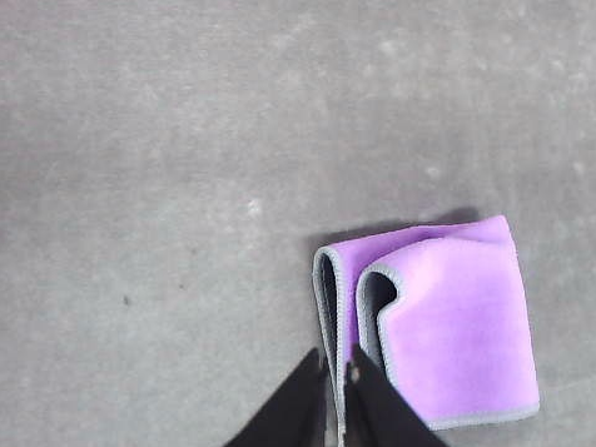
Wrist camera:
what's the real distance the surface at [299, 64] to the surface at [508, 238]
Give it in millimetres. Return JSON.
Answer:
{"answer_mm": 176}
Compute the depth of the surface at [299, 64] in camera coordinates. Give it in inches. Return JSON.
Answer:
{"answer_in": 14.2}
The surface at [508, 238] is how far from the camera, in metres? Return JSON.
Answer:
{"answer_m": 0.366}
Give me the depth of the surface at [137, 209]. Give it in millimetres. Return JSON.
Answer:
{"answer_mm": 316}
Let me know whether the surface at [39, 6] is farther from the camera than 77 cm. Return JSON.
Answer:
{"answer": false}
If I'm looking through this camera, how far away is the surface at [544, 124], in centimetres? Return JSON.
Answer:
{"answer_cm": 41.7}
